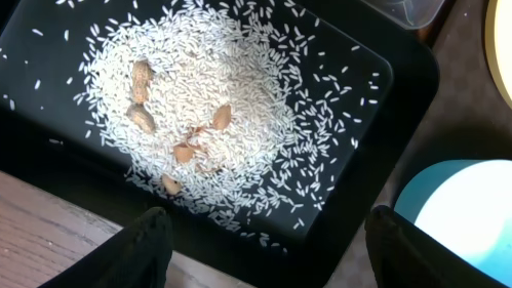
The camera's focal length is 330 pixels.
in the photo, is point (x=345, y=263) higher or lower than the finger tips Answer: lower
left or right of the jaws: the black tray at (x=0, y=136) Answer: left
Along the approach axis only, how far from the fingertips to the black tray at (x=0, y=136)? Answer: 10.9 centimetres
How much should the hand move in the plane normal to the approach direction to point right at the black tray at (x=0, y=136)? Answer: 16.8 centimetres left, 3.7 centimetres down
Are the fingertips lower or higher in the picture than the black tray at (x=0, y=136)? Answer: lower
